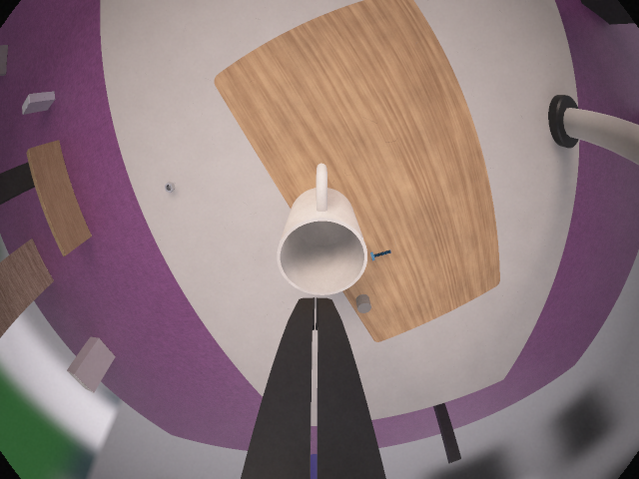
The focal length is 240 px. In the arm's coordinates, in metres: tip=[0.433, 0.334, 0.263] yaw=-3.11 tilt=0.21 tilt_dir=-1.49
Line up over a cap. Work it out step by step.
Cap: pixel (363, 303)
Going straight down, the gripper lands at: (318, 199)
Offset right in the image: about 0.069 m
Offset up in the image: about -0.150 m
Image right, in the arm's axes = (cos(yaw), sin(yaw)) = (cos(-3.11), sin(-3.11)) = (-1.000, -0.032)
Image up, in the arm's axes = (-sin(yaw), cos(yaw)) = (0.032, -1.000)
Move = offset right * image right + offset up * image up = 0.069 * (-1.000, -0.032) + (-0.150) * (0.032, -1.000) = (-0.074, 0.148) m
New position = tip + move = (0.433, 0.334) + (-0.074, 0.148) = (0.359, 0.482) m
Distance to move = sqrt((-0.074)^2 + 0.148^2) = 0.165 m
Lined up already (within 0.02 m)? 0.165 >= 0.02, so no
